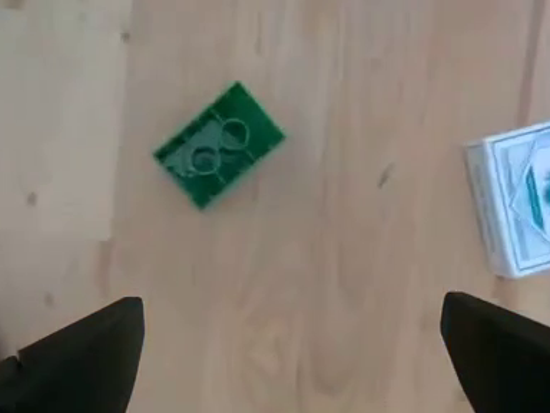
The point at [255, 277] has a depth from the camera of 0.219 meters.
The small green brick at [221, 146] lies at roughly 0.194 meters from the camera.
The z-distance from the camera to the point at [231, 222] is 0.217 meters.
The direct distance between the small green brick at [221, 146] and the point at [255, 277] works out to 0.065 meters.
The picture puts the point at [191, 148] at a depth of 0.192 meters.
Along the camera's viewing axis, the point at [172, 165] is 0.192 meters out.
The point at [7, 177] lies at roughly 0.204 meters from the camera.
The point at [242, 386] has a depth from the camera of 0.219 meters.
